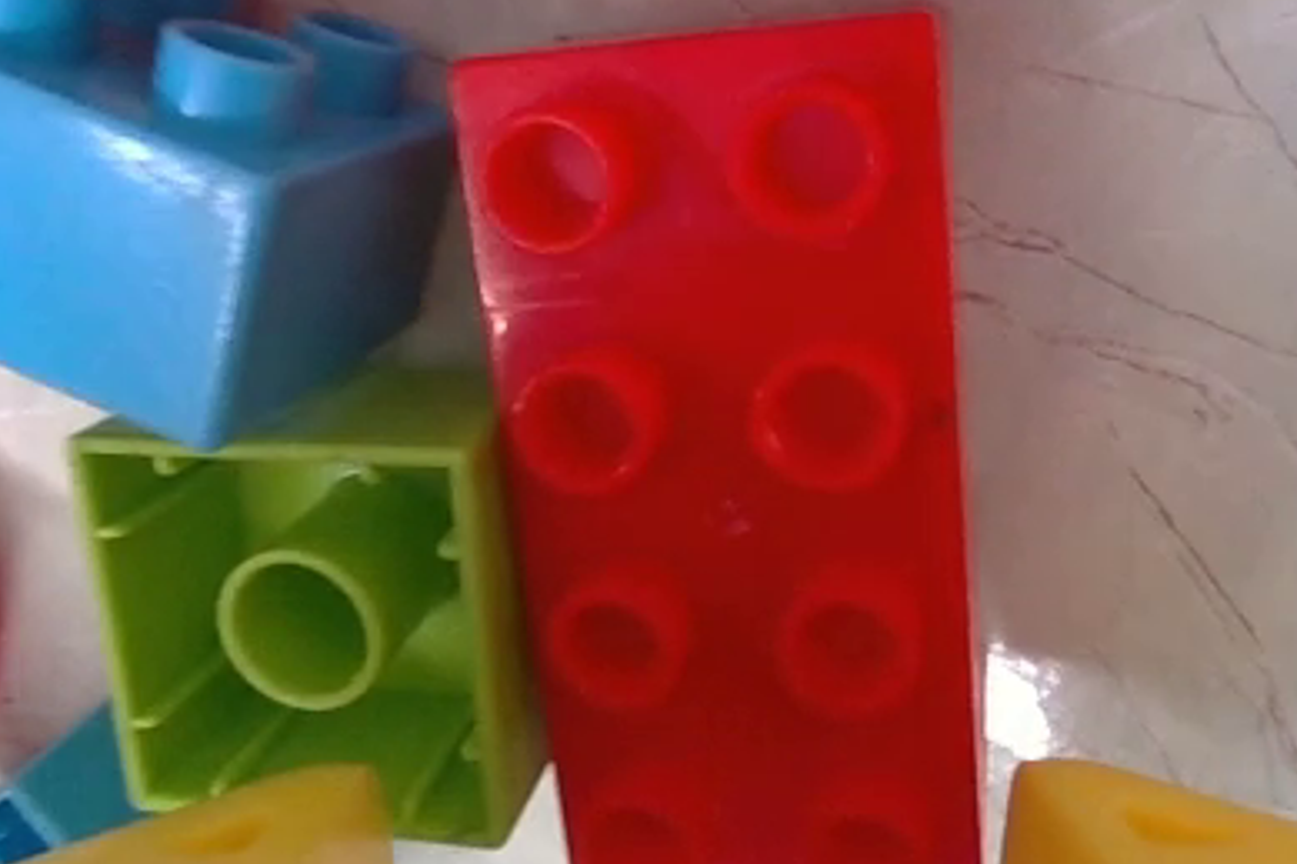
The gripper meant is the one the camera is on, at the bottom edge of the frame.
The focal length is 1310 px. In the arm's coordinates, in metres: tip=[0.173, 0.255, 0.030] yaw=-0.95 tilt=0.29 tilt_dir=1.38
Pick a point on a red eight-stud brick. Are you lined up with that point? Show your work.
Red eight-stud brick: pixel (721, 468)
Going straight down, the gripper lands at: (700, 807)
Offset right in the image ≈ 0.001 m
Offset up in the image ≈ 0.026 m
Image right, in the arm's axes = (cos(yaw), sin(yaw)) = (cos(-0.95), sin(-0.95)) = (0.582, -0.813)
Image up, in the arm's axes = (-sin(yaw), cos(yaw)) = (0.813, 0.582)
Move = offset right × image right + offset up × image up = 0.001 × (0.582, -0.813) + 0.026 × (0.813, 0.582) = (0.022, 0.014) m
New position = tip + move = (0.173, 0.255) + (0.022, 0.014) = (0.195, 0.269) m
Distance to move = √(0.022² + 0.014²) = 0.026 m
Lined up (within 0.02 m)? 0.026 ≥ 0.02, so no
